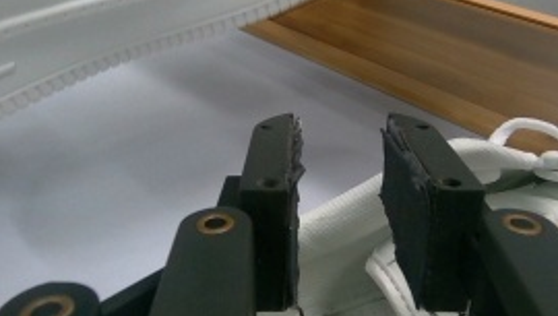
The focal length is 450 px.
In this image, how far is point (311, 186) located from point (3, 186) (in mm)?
194

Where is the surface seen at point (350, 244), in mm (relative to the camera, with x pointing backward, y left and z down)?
(-164, -26, 31)

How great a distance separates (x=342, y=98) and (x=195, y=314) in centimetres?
31.1

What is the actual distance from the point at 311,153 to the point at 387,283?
160 millimetres

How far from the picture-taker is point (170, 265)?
0.209 feet

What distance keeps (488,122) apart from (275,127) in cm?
25.2

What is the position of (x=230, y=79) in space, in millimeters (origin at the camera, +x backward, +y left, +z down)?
(-377, 40, -66)

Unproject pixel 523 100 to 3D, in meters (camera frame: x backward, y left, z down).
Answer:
(-0.336, -0.191, -0.045)

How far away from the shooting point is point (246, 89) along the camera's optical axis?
36.4cm

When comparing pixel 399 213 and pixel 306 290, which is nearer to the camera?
pixel 399 213

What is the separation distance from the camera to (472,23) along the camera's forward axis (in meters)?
0.436

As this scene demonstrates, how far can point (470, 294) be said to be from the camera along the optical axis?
0.076 meters

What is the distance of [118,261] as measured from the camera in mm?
248

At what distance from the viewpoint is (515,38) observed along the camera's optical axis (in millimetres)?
412

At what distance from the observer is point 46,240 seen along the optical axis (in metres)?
0.260

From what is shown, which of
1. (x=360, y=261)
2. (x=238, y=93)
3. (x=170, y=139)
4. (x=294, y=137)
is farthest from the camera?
(x=238, y=93)

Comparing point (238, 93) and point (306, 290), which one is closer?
point (306, 290)

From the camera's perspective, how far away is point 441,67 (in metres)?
0.375

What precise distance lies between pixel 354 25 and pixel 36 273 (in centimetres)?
33.8

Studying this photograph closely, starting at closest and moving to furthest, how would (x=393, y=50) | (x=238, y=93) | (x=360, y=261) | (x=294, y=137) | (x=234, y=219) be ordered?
1. (x=234, y=219)
2. (x=294, y=137)
3. (x=360, y=261)
4. (x=238, y=93)
5. (x=393, y=50)

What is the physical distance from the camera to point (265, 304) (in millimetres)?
84

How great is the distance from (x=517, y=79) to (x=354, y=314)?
0.273 metres

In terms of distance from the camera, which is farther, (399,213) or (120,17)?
(120,17)
